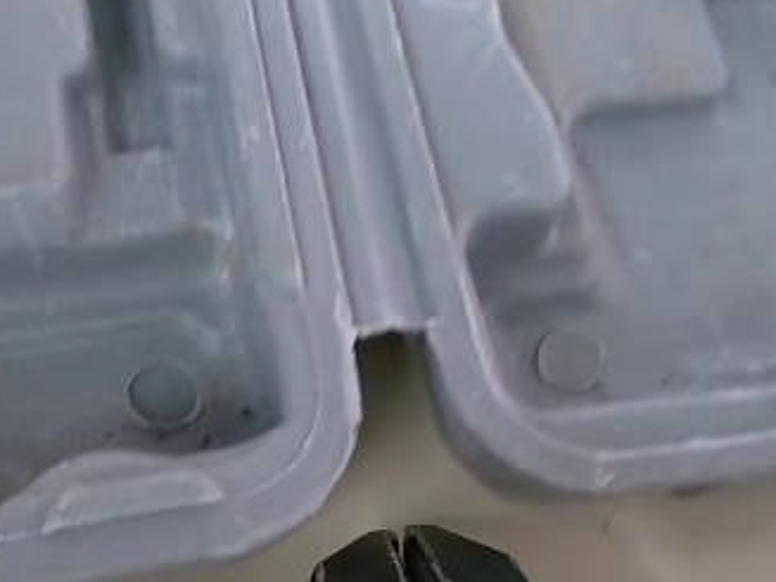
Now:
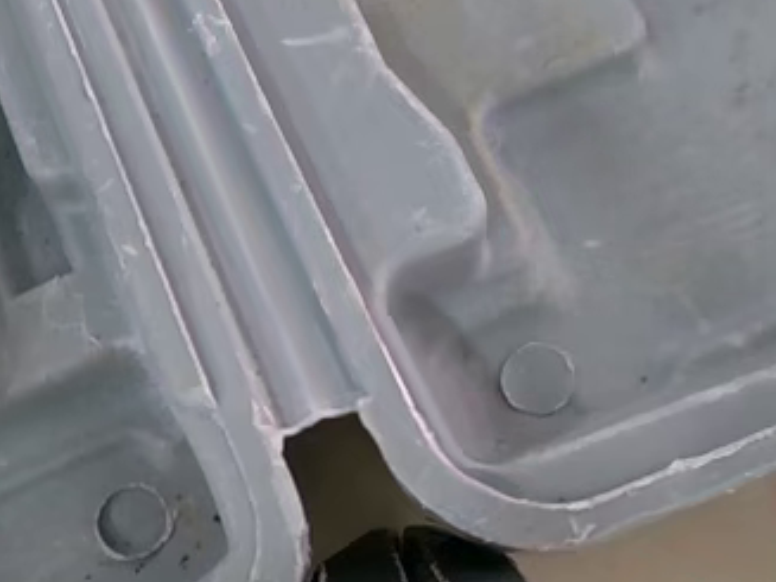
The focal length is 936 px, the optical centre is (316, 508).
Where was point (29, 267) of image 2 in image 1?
moved
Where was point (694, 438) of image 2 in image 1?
moved
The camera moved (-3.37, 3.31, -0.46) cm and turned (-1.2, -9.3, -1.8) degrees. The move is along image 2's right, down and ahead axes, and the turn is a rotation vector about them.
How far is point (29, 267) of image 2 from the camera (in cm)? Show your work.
Same point in image 1: it moved, so can't triangulate
Depth by eye ≈ 9.6 cm
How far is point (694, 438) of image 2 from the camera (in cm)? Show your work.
Same point in image 1: it moved, so can't triangulate
Depth by eye ≈ 8.1 cm
